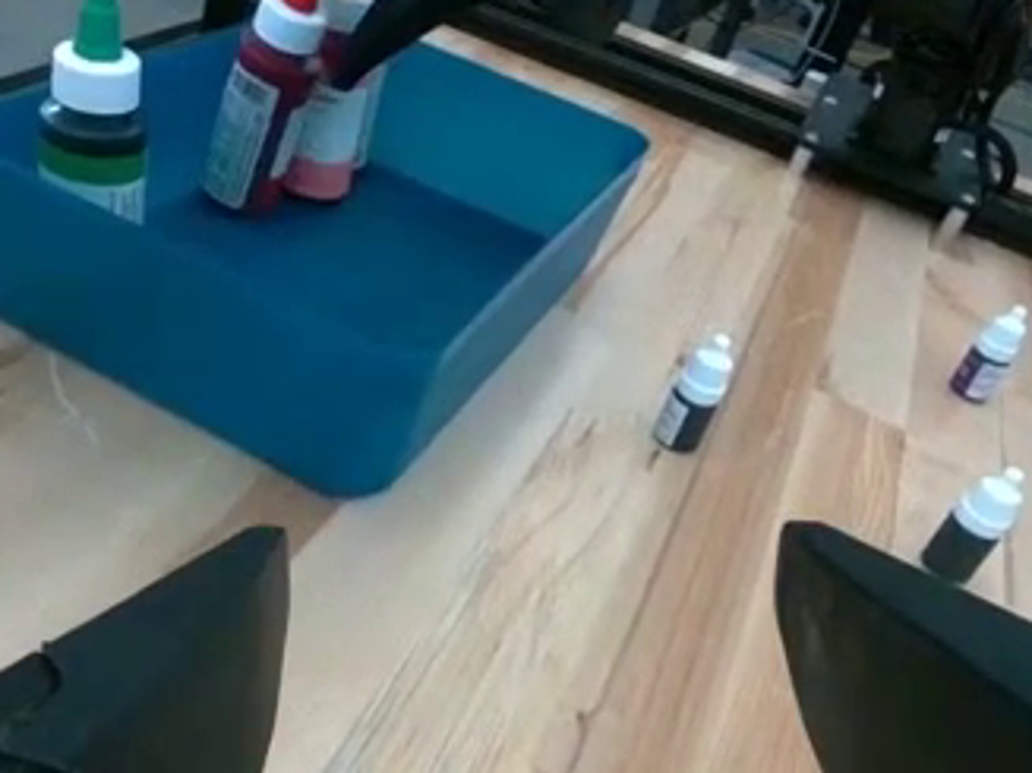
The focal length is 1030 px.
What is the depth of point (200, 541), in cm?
30.8
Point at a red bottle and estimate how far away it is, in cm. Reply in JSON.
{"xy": [269, 83], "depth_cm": 42.7}
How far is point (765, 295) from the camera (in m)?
0.538
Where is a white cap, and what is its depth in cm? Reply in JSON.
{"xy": [992, 500], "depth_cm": 36.3}
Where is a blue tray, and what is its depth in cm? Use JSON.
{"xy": [310, 326], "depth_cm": 29.8}
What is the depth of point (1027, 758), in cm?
6.7
